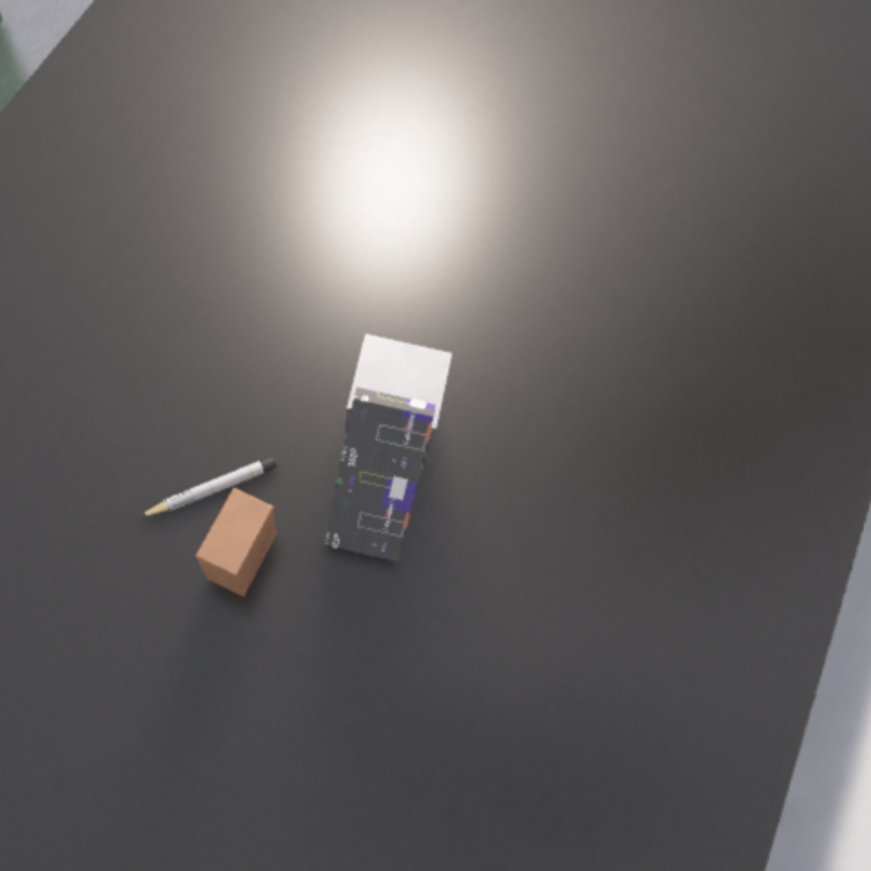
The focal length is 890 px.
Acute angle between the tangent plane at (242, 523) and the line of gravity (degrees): 90
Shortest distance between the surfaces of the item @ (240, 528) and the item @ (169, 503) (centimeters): 3.0
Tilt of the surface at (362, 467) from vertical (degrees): 37
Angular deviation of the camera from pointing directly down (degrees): 23
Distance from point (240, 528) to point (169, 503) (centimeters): 11.4
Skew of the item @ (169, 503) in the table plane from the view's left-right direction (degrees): 26
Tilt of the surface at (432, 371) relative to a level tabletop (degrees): 0
